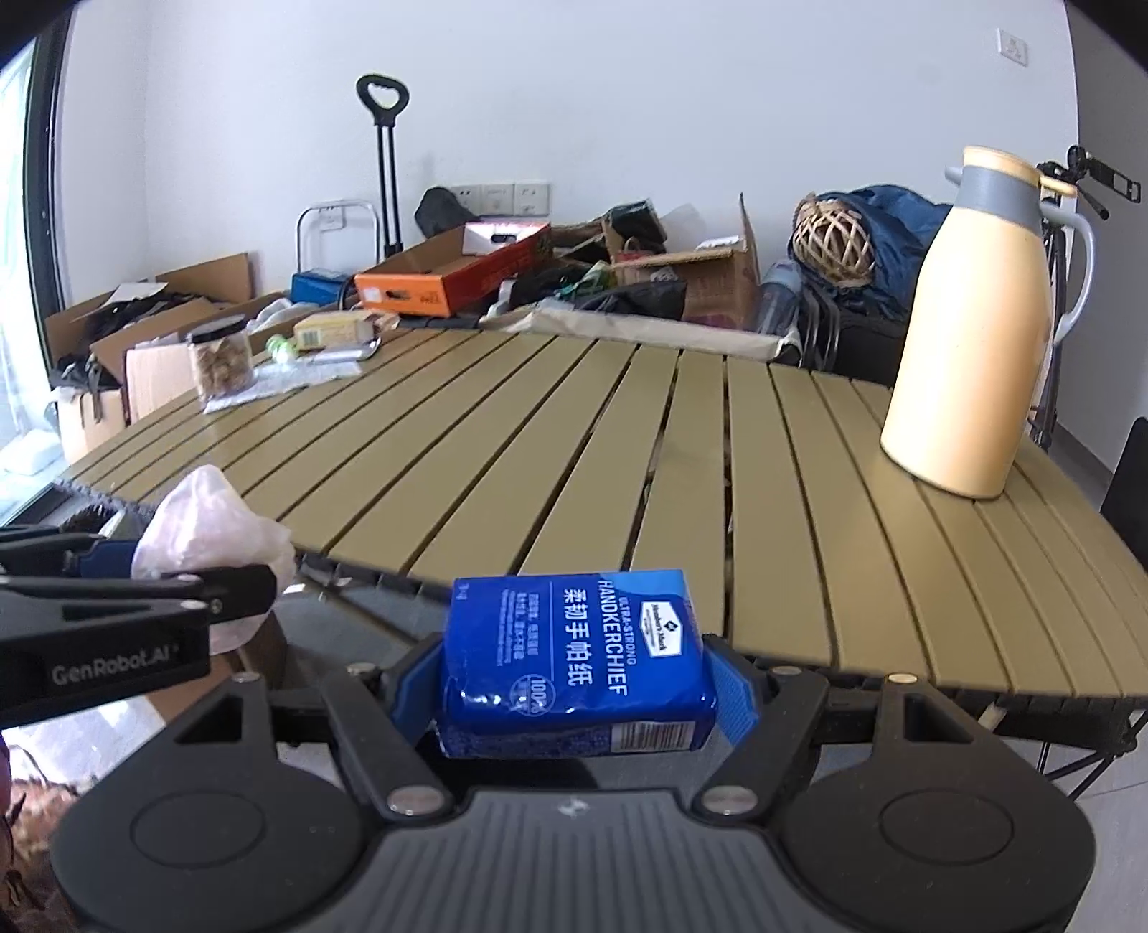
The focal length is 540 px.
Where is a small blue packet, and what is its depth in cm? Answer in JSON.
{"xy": [580, 665], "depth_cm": 12.2}
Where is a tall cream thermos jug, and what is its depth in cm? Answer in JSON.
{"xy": [982, 306], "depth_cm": 31.5}
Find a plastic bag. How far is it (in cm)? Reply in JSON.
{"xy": [201, 526], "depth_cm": 14.8}
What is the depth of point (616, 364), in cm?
63.2
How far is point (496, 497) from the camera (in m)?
0.362
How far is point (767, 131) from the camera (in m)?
0.914
